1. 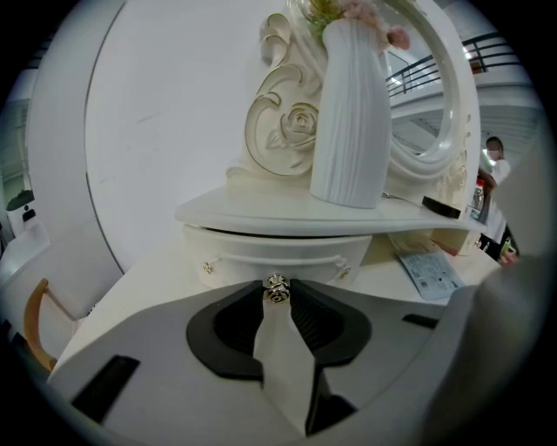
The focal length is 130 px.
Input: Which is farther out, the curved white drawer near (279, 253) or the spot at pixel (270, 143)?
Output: the spot at pixel (270, 143)
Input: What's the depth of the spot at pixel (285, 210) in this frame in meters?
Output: 0.114 m
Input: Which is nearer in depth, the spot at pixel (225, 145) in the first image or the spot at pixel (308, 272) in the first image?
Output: the spot at pixel (308, 272) in the first image
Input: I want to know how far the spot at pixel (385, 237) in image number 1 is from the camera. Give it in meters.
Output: 0.230 m
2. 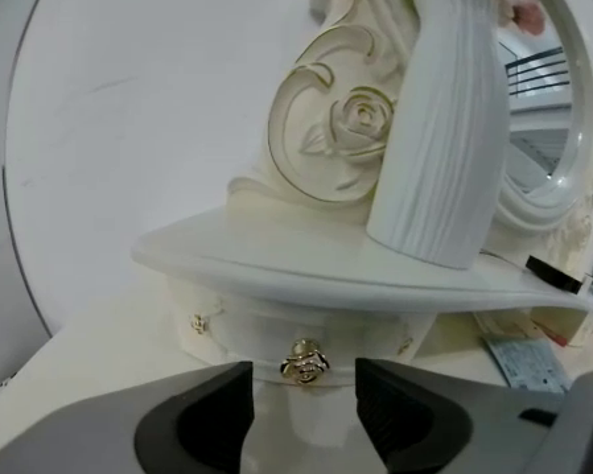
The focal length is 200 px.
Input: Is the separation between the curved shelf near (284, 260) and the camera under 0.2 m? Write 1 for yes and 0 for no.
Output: 1
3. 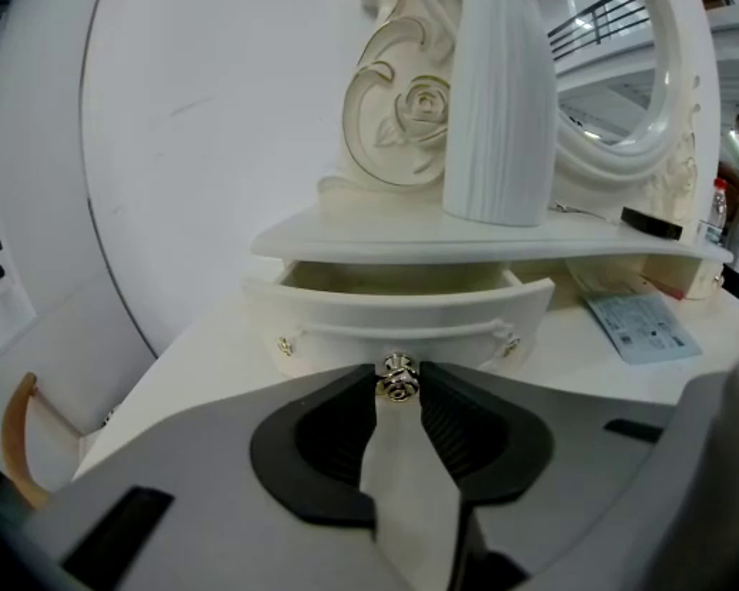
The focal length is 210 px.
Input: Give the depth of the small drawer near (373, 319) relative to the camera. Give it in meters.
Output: 0.101 m
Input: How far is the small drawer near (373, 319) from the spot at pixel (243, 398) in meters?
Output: 0.065 m
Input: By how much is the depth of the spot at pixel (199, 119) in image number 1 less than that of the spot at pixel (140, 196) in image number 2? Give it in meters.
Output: 0.040 m
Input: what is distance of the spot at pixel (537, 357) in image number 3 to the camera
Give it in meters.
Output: 0.135 m
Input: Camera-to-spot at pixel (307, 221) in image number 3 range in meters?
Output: 0.154 m
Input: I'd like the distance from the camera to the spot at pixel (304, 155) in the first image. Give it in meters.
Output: 0.184 m
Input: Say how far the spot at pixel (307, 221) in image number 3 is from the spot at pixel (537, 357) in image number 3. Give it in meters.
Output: 0.204 m
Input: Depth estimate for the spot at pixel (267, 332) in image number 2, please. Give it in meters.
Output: 0.091 m
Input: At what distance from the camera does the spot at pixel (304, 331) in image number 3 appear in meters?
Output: 0.113 m
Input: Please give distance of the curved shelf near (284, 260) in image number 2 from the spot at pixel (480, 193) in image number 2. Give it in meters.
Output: 0.124 m
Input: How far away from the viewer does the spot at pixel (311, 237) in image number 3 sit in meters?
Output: 0.123 m
